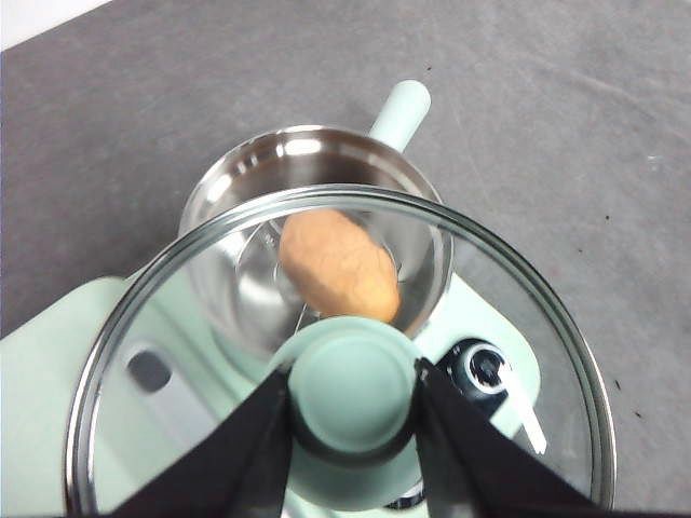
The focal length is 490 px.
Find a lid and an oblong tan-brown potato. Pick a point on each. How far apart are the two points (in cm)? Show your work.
Lid: at (390, 258), depth ≈ 29.1 cm
Oblong tan-brown potato: at (341, 272), depth ≈ 27.8 cm
Offset in the image plane ≈ 3.0 cm
Depth offset = 29.1 − 27.8 = 1.3 cm
Distance = √(offset in the image plane² + depth offset²) = √(3.0² + 1.3²) = 3.3 cm
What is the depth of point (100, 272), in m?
0.404
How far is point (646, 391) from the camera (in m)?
0.413
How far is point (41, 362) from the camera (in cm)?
28.5
